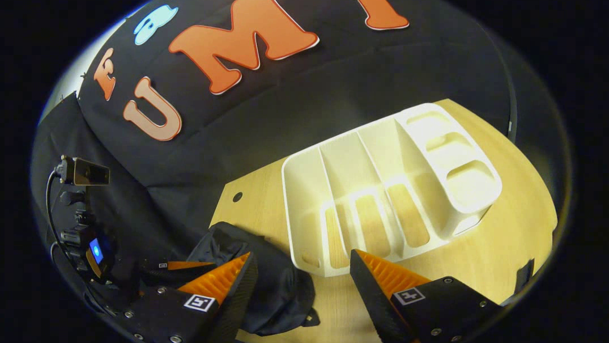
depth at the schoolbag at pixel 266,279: 29.9 centimeters
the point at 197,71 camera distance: 38.7 centimeters
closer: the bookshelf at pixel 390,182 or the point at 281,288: the point at 281,288
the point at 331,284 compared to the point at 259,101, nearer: the point at 331,284
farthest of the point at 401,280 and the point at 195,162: the point at 195,162
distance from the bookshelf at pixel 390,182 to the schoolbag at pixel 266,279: 35.7 centimeters
